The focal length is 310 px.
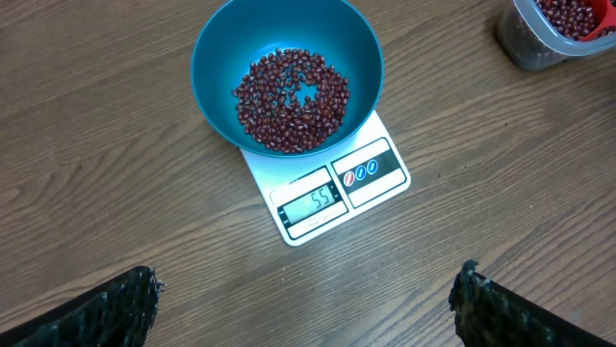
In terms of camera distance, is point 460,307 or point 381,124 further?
point 381,124

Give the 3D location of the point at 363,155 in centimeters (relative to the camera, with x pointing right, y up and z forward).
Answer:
(5.9, 2.0, 34.1)

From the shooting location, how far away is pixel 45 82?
14.82 inches

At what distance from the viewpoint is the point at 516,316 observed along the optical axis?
0.070 meters

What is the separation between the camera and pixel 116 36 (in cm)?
39.2

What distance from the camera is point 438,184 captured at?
1.168ft

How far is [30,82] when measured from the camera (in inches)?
14.81

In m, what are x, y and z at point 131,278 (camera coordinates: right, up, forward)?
(-0.049, -0.028, 0.085)

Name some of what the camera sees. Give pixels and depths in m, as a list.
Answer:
- bowl (217, 58): 0.301 m
- scale (318, 208): 0.331 m

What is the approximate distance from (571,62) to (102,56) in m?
0.591

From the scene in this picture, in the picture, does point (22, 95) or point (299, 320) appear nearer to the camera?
point (299, 320)

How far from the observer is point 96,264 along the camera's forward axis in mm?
330

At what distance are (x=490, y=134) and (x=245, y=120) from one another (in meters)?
0.285

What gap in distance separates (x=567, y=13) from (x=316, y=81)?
29.8 centimetres

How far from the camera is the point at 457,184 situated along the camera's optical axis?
357mm

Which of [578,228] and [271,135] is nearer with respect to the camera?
[271,135]

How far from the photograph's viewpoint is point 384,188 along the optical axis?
13.33 inches

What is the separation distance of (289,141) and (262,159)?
0.040 meters
